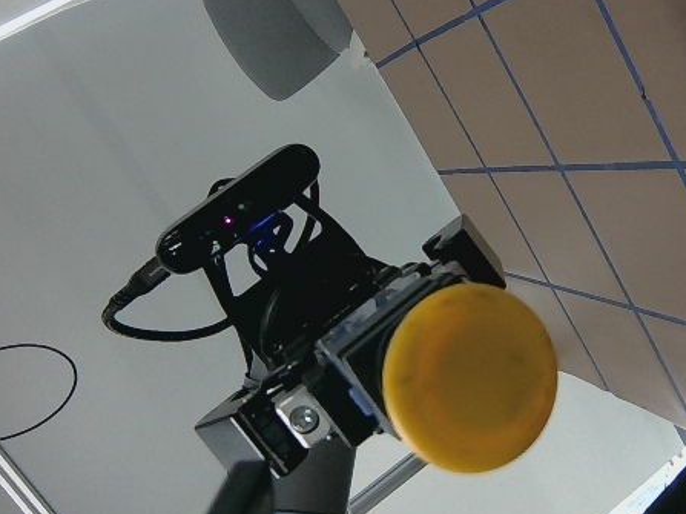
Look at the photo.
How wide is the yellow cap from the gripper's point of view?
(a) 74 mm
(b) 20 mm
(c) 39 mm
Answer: (c) 39 mm
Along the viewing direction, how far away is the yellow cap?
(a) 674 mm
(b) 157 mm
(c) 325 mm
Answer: (b) 157 mm
